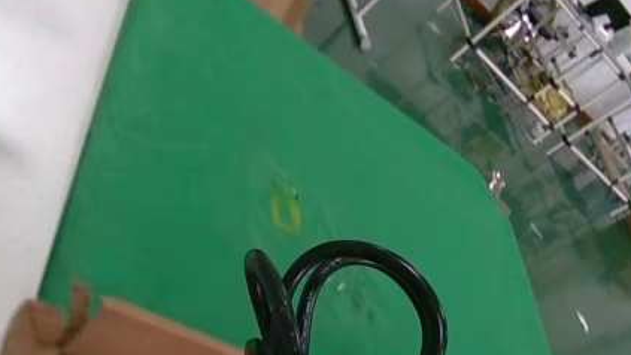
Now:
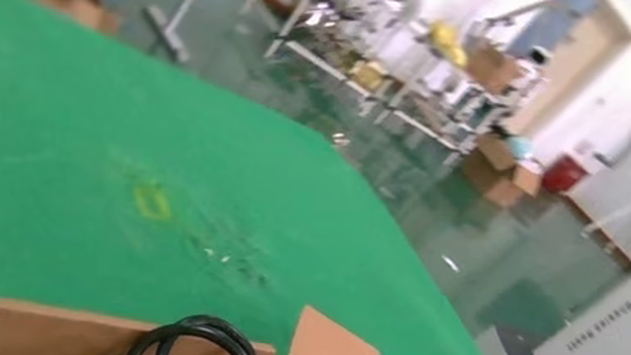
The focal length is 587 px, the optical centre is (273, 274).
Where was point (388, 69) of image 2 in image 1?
[578, 100]
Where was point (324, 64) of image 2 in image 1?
[509, 81]
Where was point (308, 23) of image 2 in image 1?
[504, 33]
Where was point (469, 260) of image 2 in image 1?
[604, 323]
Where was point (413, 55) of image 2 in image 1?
[611, 92]
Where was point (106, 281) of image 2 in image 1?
[221, 285]
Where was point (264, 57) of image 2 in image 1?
[448, 60]
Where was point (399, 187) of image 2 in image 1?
[550, 225]
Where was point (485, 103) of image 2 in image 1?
out of view
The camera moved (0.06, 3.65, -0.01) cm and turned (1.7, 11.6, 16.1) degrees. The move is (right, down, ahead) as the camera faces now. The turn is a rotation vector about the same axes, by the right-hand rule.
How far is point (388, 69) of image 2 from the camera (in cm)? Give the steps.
Same point in image 1: (578, 100)
Lens distortion: small
Corrected for the turn = (578, 100) rotated by (-1.7, -11.6, -16.1) degrees = (388, 74)
Parallax in y = 74 − 69 = 5 px, too small to triangulate
Depth ≈ 485.1 cm
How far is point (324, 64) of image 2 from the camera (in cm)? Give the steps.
Same point in image 1: (509, 81)
Lens distortion: small
Corrected for the turn = (509, 81) rotated by (-1.7, -11.6, -16.1) degrees = (324, 70)
Parallax in y = 70 − 64 = 6 px, too small to triangulate
Depth ≈ 463.1 cm
